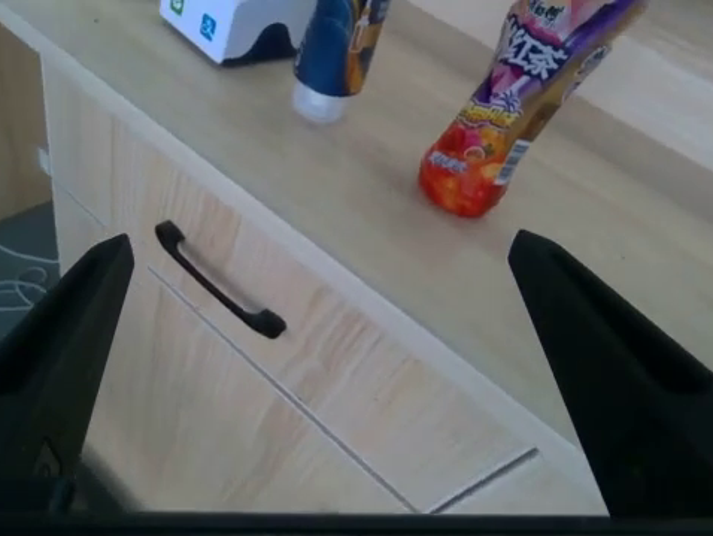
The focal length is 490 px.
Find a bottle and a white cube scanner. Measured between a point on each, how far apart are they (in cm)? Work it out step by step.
Bottle: pixel (336, 54), depth ≈ 35.5 cm
White cube scanner: pixel (242, 30), depth ≈ 40.6 cm
Gap across the image ≈ 8.5 cm
Depth gap = 40.6 - 35.5 = 5.1 cm
Straight-line distance = sqrt(gap across the image^2 + depth gap^2) = sqrt(8.5^2 + 5.1^2) = 9.9 cm
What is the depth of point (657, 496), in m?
0.075
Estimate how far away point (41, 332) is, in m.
0.088
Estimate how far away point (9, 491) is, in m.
0.061
